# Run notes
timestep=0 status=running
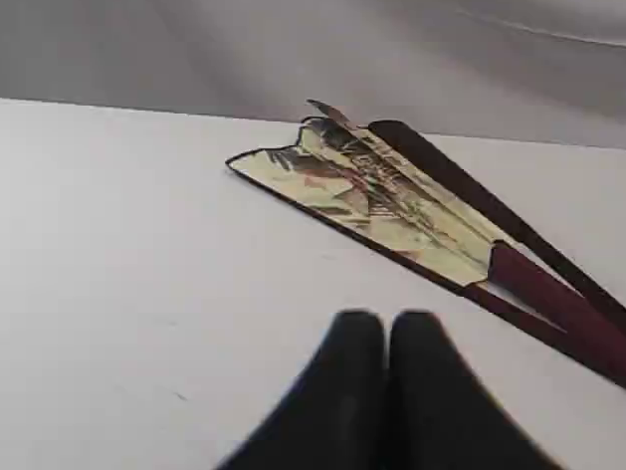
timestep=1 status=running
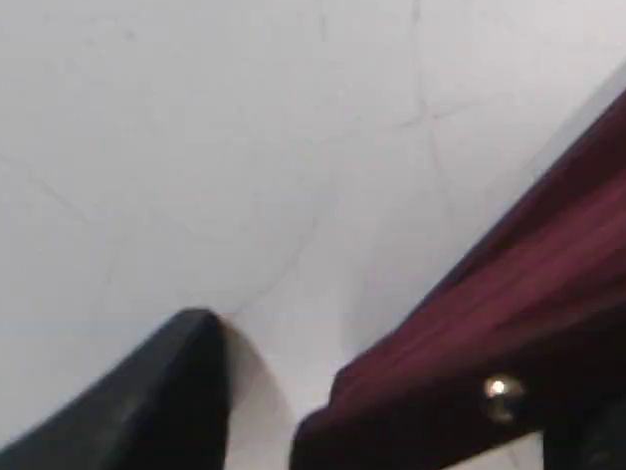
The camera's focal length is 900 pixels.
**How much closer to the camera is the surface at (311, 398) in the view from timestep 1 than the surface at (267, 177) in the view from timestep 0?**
477 mm

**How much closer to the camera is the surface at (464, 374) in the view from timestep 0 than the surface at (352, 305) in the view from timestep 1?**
22 mm

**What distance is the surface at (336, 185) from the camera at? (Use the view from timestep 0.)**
598 mm

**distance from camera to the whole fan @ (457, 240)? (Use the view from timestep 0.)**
529 mm

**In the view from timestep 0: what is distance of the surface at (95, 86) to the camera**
1477 mm

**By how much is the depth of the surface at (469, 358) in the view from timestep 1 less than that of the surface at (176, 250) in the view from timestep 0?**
432 mm

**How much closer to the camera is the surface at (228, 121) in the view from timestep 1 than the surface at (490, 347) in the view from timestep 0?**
356 mm

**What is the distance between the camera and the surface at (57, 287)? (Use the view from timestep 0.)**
490 mm

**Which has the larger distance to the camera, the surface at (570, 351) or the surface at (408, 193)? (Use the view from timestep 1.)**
the surface at (408, 193)

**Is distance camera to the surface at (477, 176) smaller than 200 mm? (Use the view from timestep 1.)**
yep

